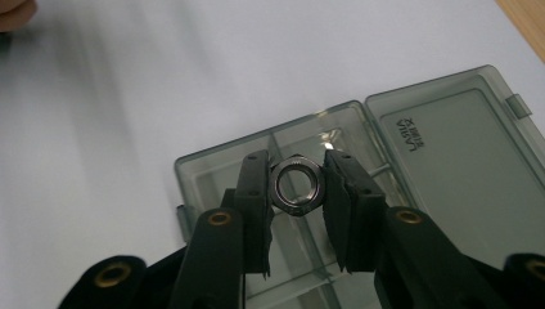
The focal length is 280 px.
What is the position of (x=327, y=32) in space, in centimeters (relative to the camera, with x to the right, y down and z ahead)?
(5.0, -11.1, 25.5)

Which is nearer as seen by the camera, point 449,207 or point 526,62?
point 449,207

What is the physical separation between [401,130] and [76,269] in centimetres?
25.6

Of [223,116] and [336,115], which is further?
[223,116]

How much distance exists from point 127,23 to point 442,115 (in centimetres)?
28.5

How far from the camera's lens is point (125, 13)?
0.253 metres

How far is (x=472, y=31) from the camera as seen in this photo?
0.260 m

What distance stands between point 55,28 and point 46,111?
0.262 ft

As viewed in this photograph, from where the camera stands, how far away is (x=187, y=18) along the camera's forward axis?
25.4 cm

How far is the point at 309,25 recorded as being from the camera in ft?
0.841

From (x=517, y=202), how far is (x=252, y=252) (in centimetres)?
24.3

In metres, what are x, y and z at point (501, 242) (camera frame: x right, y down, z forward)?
(0.171, 0.066, 0.206)

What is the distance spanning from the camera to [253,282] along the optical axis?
7.62 inches

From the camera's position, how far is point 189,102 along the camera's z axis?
0.758 ft

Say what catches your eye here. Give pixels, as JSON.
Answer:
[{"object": "silver hexagonal metal nut", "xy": [297, 187]}]

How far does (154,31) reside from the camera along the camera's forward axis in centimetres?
24.9

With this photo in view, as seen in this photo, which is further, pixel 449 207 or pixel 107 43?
pixel 107 43

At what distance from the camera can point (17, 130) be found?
21.9 cm
